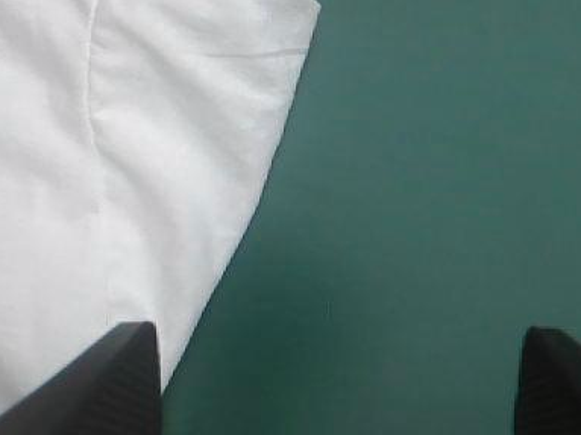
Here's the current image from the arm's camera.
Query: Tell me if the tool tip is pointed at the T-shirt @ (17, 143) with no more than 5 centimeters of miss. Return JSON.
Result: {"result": false}
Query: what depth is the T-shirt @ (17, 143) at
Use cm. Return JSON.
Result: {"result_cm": 27.7}
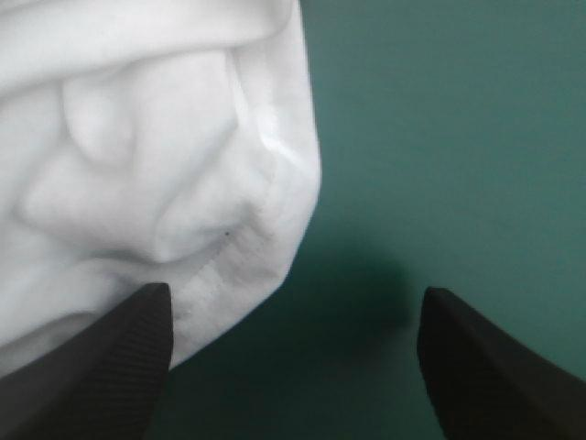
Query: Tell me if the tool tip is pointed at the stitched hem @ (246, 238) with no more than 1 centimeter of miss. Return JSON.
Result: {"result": false}
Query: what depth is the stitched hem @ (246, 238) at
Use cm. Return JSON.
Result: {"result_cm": 12.0}
